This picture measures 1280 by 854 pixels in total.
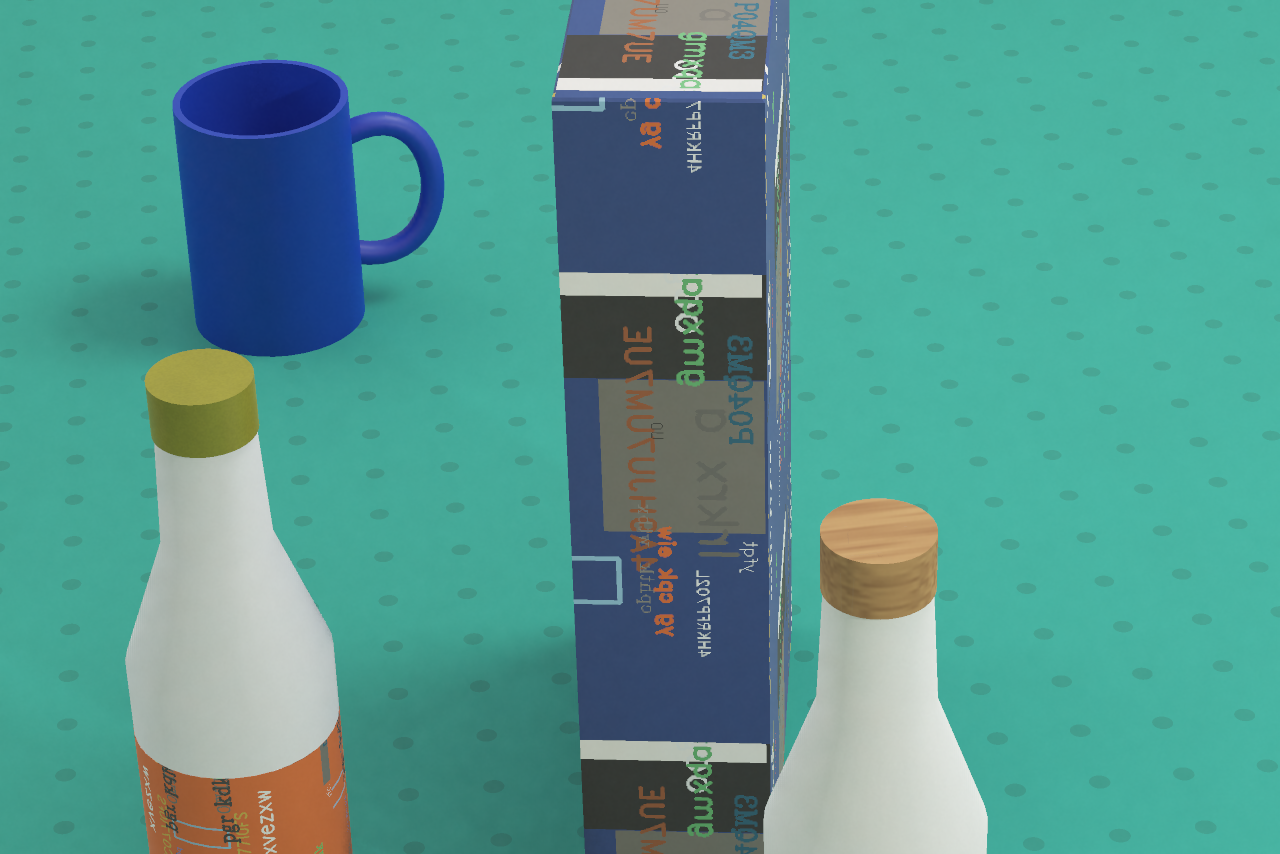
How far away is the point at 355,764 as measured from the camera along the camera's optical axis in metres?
1.19

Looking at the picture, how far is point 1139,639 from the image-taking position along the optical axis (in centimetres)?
123.7

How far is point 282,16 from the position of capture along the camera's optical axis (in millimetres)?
1691

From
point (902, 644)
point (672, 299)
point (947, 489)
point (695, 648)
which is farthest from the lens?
point (947, 489)

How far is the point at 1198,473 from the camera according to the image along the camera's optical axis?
52.23 inches

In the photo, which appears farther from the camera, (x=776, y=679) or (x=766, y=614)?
(x=776, y=679)

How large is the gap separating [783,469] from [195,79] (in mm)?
391

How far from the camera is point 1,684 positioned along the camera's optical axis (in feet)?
4.04

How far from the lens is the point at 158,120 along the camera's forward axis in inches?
63.02

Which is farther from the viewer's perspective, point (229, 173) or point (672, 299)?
point (229, 173)

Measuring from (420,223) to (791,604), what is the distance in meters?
0.28

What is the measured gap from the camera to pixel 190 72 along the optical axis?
1642 mm

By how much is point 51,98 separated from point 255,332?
0.874 feet

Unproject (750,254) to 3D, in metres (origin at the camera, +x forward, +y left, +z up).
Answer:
(0.960, -0.030, 0.047)

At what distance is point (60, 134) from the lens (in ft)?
5.22

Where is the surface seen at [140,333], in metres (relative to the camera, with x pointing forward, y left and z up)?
(1.437, 0.206, 0.039)

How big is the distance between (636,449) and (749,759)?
0.12 meters
